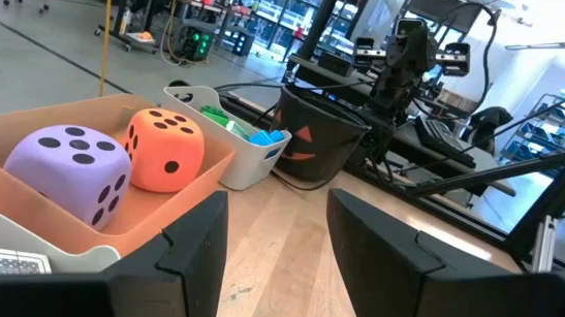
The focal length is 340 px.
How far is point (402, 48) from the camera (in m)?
0.546
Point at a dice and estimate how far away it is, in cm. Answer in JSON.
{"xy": [67, 176], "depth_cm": 26.3}
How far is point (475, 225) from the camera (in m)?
0.705
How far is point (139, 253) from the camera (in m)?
0.065
